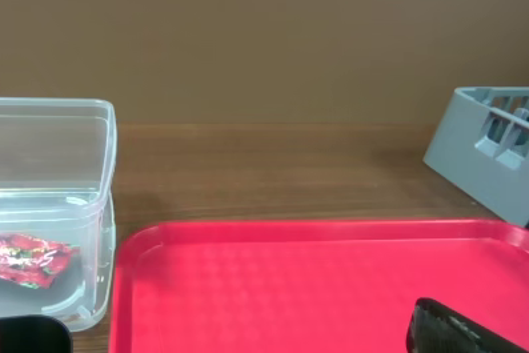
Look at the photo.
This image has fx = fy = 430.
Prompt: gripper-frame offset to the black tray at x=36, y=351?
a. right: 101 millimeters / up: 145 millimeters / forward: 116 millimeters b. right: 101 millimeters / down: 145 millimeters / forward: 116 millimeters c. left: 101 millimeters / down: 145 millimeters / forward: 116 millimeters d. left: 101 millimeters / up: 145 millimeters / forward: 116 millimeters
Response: c.

